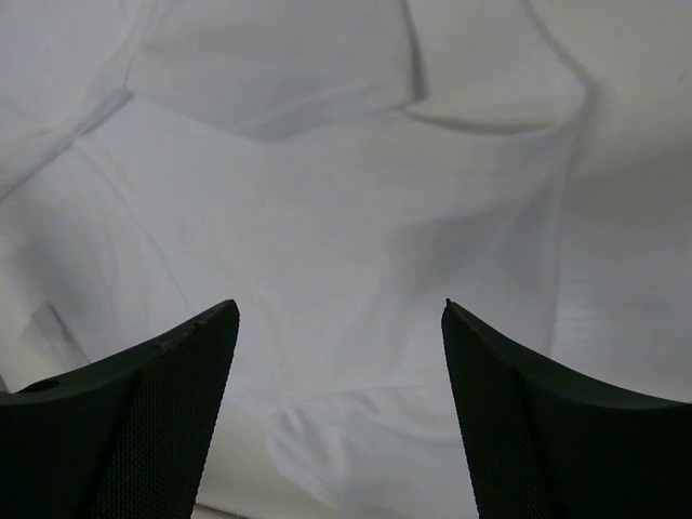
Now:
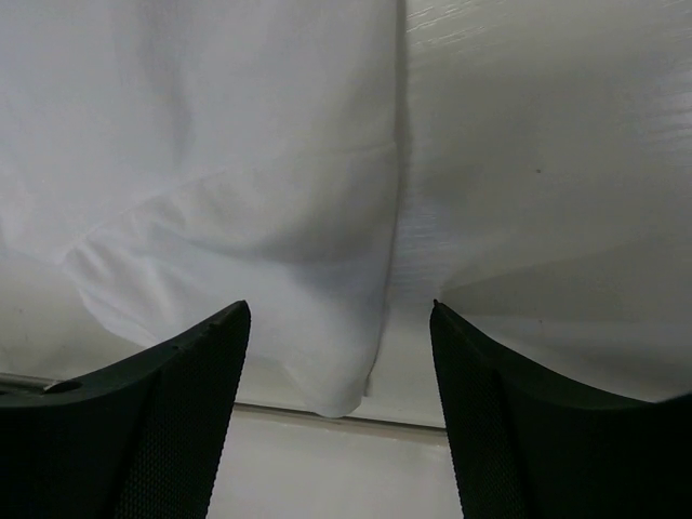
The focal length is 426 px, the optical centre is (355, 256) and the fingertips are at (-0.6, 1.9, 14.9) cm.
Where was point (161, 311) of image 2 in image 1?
[334, 465]
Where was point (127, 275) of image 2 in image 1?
[315, 435]
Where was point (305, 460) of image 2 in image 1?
out of view
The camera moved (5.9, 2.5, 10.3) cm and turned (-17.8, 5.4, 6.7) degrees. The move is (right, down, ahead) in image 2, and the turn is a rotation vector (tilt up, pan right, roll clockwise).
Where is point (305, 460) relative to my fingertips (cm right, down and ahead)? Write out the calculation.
Match in image 1: out of view, so can't triangulate
Estimated depth ~ 26.3 cm
Right of the camera = (x - centre x) * depth / focal length = (305 - 355) * 26.3 / 426 = -3.1 cm
Down from the camera = (y - centre y) * depth / focal length = (460 - 256) * 26.3 / 426 = 12.6 cm
Offset = (right, down, depth) - fingertips = (-3.1, 12.6, 26.3) - (-0.6, 1.9, 14.9) = (-2.5, 10.7, 11.4) cm
Would closing now pinch that exact spot? no
